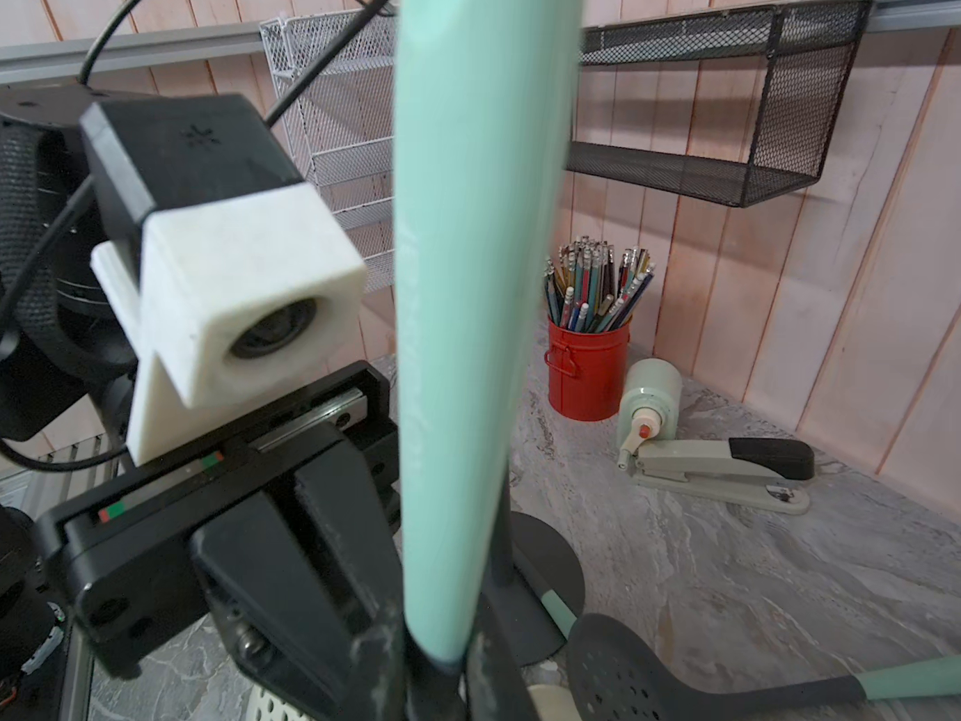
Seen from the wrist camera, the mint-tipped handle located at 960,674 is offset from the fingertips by 35 centimetres to the right.
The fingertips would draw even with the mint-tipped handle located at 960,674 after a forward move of 13 centimetres.
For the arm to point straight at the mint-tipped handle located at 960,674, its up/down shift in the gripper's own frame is 24 centimetres down.
